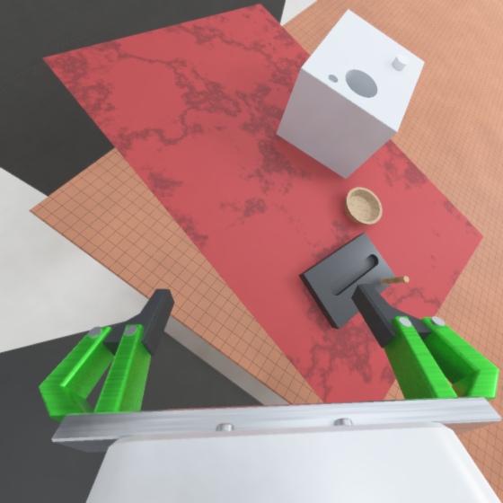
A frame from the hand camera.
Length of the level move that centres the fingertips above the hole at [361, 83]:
23.4 centimetres
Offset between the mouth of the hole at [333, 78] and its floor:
0.4 centimetres
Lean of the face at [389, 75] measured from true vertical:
90 degrees
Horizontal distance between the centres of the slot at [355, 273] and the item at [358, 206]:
9.0 centimetres
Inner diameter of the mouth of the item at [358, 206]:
4.3 centimetres
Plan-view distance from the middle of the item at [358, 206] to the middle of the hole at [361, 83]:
10.7 centimetres
